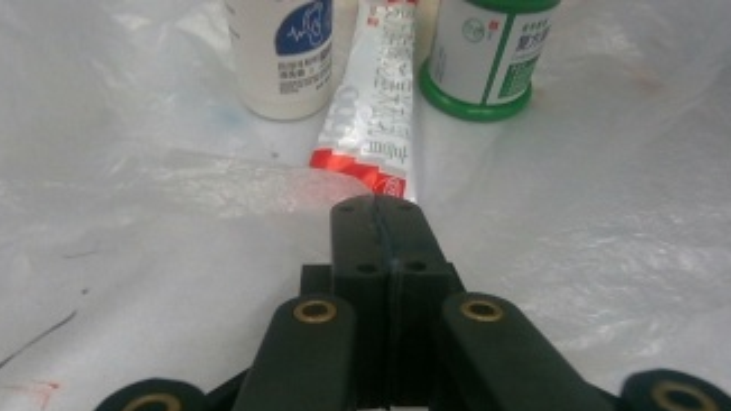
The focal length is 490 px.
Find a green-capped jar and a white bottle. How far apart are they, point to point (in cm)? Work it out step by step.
Green-capped jar: at (485, 57), depth ~ 14.5 cm
White bottle: at (281, 55), depth ~ 13.9 cm
Gap across the image ~ 6.0 cm
Depth gap = 14.5 - 13.9 = 0.6 cm
Distance = sqrt(gap across the image**2 + depth gap**2) = sqrt(6.0**2 + 0.6**2) = 6.0 cm
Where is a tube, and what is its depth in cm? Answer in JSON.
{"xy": [371, 95], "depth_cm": 14.9}
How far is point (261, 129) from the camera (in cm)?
15.4
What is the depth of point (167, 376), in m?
0.111
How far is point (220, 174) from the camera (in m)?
0.144
